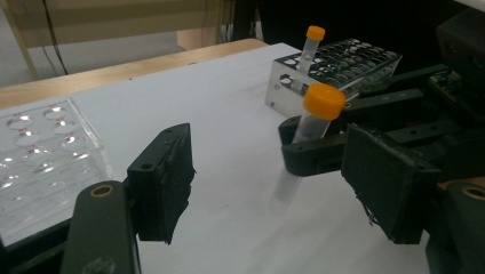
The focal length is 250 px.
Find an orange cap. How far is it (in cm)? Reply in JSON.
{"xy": [324, 101], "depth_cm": 13.0}
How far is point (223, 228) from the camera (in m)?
0.226
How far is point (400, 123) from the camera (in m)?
0.164
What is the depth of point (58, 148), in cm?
18.3
